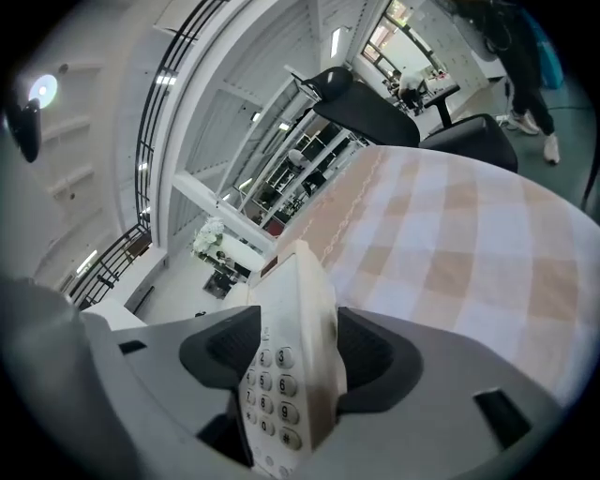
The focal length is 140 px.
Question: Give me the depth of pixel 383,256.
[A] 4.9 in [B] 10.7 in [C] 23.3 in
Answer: [A]

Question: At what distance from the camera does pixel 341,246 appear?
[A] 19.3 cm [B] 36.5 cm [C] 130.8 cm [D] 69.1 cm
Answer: [A]

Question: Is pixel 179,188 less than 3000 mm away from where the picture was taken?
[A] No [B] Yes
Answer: [B]

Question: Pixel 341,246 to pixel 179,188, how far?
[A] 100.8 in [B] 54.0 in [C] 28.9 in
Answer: [A]

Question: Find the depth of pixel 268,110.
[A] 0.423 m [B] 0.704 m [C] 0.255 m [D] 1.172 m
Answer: [D]

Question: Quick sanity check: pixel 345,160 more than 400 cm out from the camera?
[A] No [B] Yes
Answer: [A]

